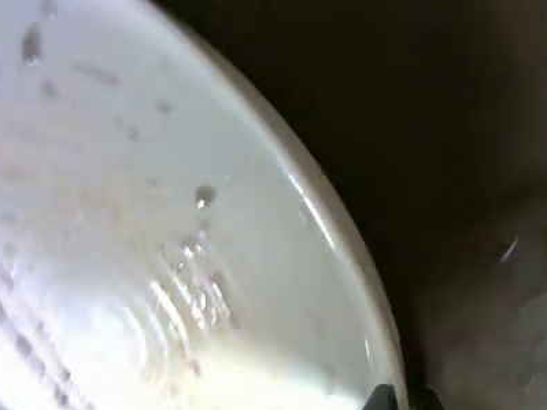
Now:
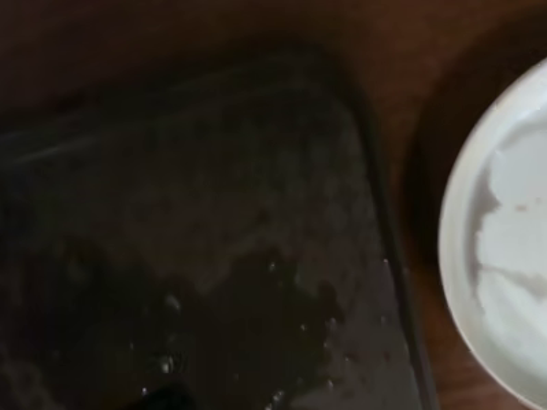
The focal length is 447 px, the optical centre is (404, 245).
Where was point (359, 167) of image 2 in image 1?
out of view
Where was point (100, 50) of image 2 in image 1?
out of view
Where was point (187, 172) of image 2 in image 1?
out of view
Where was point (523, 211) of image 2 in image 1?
out of view
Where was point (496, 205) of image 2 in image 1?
out of view
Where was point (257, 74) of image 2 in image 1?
out of view
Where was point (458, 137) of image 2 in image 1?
out of view
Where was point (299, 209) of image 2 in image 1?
out of view
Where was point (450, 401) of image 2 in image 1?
out of view
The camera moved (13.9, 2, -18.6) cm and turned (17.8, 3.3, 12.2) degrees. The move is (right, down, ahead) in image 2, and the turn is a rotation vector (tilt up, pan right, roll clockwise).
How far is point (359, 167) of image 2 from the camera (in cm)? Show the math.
In image 1: out of view, so can't triangulate
Estimated depth ~ 24.4 cm
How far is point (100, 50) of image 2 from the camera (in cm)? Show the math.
In image 1: out of view, so can't triangulate
Estimated depth ~ 25.8 cm
